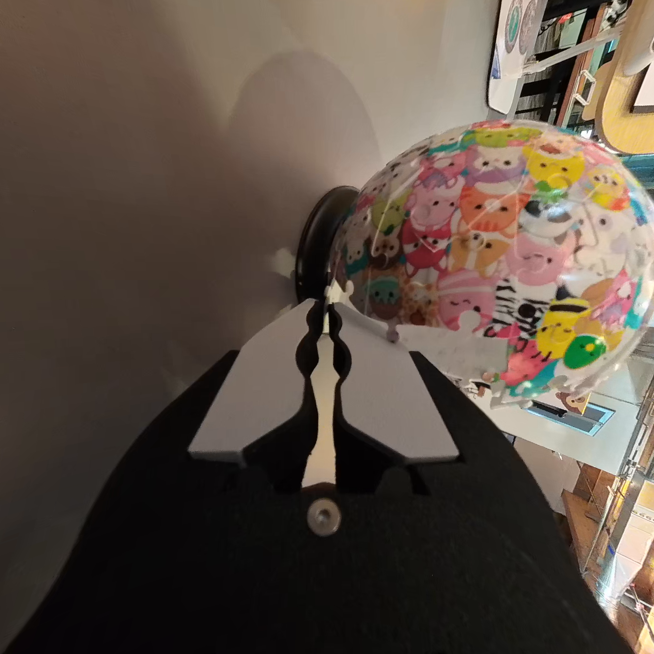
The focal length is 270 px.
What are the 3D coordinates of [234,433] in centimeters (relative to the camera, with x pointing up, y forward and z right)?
(-2.6, 6.7, -2.3)

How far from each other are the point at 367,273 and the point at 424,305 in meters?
0.024

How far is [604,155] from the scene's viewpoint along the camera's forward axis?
84 mm

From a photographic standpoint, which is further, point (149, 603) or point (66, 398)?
point (66, 398)

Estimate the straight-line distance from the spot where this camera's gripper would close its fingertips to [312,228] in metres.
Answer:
0.040

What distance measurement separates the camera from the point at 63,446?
83 millimetres

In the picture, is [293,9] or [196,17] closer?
[196,17]

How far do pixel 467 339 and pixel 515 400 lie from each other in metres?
0.037

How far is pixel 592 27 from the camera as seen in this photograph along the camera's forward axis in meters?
1.693

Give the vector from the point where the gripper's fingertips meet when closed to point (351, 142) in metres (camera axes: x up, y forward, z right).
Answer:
(0.092, 0.010, 0.014)

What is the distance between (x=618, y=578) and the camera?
3.662 meters

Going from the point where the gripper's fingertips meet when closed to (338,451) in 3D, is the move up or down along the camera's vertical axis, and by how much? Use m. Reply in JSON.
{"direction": "down", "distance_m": 0.045}

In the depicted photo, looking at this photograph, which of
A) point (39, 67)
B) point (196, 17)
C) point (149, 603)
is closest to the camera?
point (149, 603)

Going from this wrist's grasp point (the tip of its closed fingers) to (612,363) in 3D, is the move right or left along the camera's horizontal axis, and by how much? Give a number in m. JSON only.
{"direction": "right", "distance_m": 0.091}

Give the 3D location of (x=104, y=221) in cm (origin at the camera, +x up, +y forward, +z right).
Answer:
(3.0, 7.7, -6.2)

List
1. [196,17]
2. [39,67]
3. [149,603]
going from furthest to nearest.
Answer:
[196,17] > [39,67] > [149,603]

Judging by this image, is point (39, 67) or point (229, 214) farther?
point (229, 214)

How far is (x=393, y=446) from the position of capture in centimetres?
6.5

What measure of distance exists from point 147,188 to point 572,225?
12.2cm

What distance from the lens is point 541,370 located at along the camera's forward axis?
3.30 inches

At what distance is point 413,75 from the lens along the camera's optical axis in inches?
7.31

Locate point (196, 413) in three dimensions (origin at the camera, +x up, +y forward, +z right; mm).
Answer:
(-23, 72, -34)

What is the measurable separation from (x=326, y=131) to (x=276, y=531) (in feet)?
0.523

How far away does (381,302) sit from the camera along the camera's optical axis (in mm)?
98

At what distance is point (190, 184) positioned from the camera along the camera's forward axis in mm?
93

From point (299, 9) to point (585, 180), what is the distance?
0.122m
